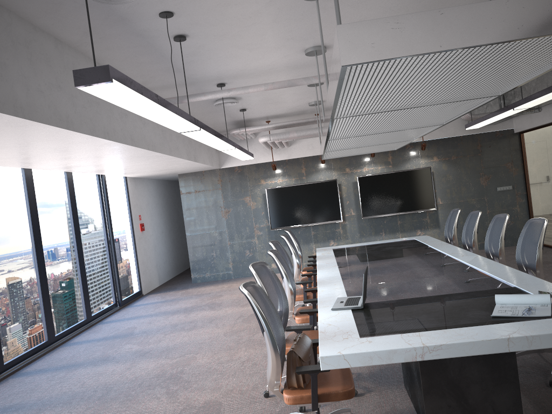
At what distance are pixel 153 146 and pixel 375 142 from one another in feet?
10.1

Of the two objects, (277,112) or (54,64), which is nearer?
(54,64)

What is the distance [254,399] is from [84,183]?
18.9 ft

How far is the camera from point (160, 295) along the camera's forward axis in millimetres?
9977

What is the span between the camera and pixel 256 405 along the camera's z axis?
4.04 meters

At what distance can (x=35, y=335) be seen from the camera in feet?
21.4

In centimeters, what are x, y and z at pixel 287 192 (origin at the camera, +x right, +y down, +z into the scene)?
(26, -32, 1067)

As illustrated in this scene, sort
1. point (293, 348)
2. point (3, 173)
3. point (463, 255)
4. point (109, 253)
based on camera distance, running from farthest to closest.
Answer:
1. point (109, 253)
2. point (3, 173)
3. point (463, 255)
4. point (293, 348)

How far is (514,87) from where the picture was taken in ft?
11.5

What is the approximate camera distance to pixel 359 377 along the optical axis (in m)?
4.35

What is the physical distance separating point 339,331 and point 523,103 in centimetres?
428

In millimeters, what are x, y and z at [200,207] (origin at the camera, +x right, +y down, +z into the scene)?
(-1726, 6, 10974)

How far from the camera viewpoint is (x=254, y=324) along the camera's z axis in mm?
6701

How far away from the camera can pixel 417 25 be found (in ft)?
7.25

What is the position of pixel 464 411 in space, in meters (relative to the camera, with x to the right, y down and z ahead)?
(1.25, 1.35, 3.15)

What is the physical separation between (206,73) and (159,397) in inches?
147

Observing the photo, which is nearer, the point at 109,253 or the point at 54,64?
the point at 54,64

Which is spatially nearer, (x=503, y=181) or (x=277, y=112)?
(x=277, y=112)

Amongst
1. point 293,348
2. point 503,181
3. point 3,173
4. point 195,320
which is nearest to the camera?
point 293,348

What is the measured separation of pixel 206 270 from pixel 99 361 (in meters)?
5.17

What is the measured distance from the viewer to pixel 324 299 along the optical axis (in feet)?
14.2

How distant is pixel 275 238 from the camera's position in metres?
10.9

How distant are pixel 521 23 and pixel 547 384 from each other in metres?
2.89
